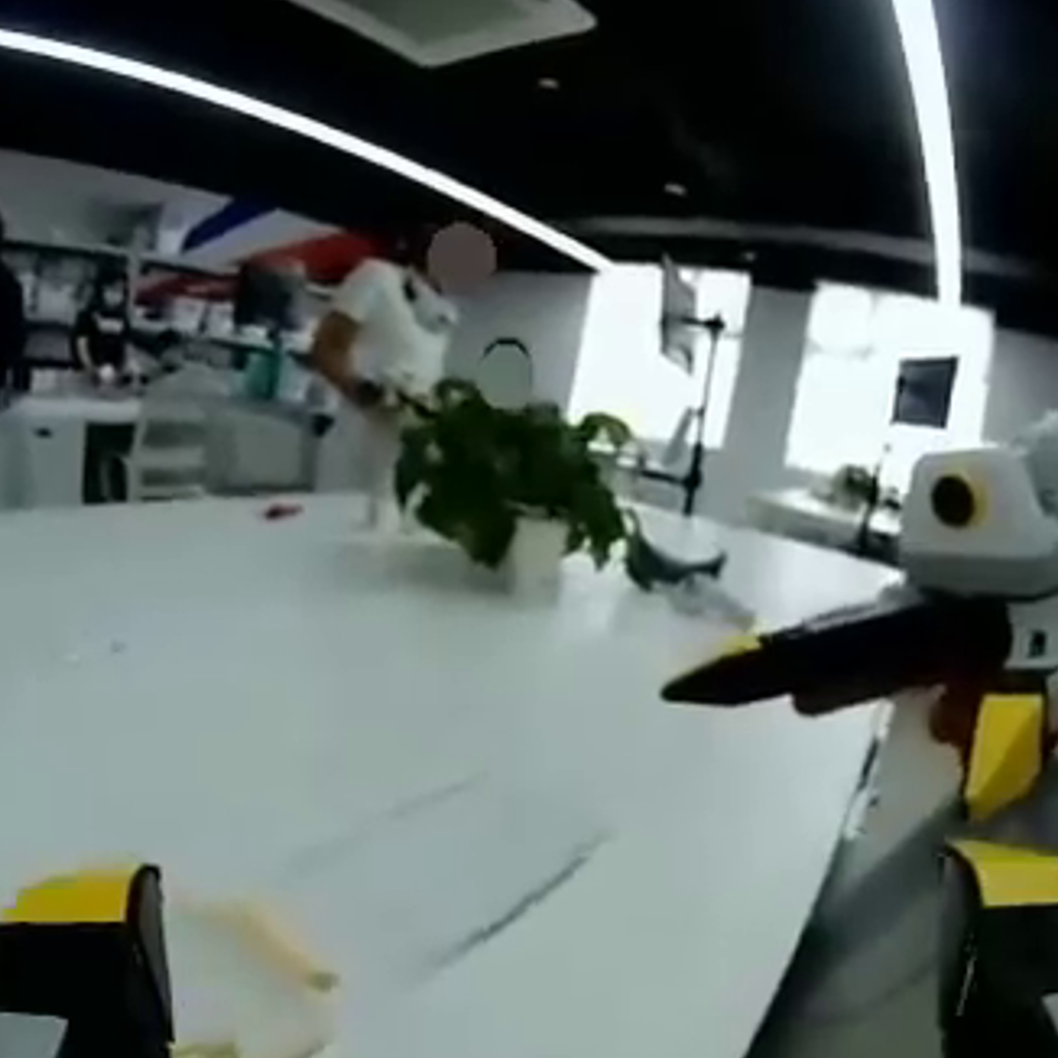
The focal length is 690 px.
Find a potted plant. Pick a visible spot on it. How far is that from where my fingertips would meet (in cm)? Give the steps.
Where the fingertips would meet: pixel (539, 813), depth ≈ 12.4 cm
Potted plant: pixel (504, 481), depth ≈ 92.1 cm
Ahead = object depth − fingertip depth = 92.1 − 12.4 = 79.7 cm
Right of the fingertips ≈ -6.2 cm
Down from the fingertips ≈ -13.9 cm
Straight-line distance = √(ahead² + right² + down²) = √(79.7² + (-6.2)² + (-13.9)²) = 81.1 cm
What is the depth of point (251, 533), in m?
1.057
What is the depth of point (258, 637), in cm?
65.9
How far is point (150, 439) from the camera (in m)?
2.639
